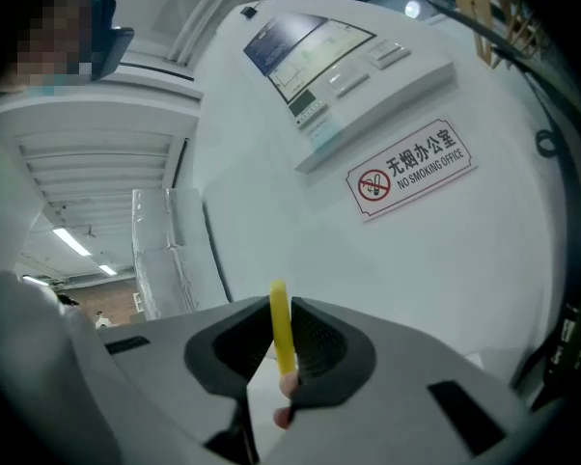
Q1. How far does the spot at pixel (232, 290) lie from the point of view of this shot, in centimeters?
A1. 64.4 cm

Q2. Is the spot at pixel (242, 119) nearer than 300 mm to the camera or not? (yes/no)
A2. no

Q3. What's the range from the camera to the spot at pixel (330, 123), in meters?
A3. 0.255 m

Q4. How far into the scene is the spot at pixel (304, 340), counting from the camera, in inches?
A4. 3.0 in

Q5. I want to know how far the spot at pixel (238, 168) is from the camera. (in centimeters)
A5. 53.5 cm

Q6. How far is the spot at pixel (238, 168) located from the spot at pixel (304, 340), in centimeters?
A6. 60.0 cm

